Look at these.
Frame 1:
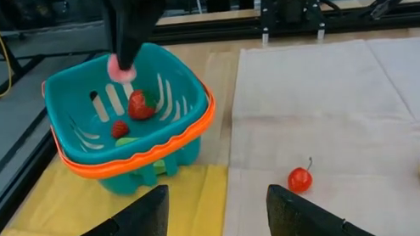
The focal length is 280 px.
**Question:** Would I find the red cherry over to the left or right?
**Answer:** Right

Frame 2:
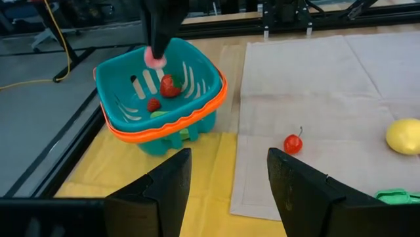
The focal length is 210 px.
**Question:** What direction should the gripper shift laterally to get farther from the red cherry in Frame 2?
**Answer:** Left

